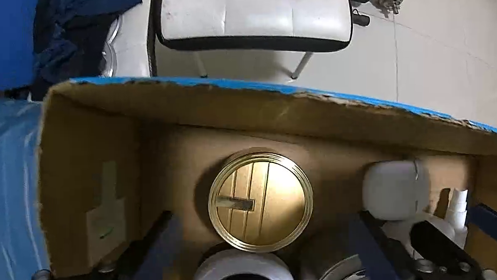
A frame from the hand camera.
(1) Does the width of the gold tin exceed 140 mm?
A. Yes
B. No
Solution: B.
(2) The gold tin — depth?
A. 143 mm
B. 284 mm
C. 563 mm
D. 1118 mm
Solution: A.
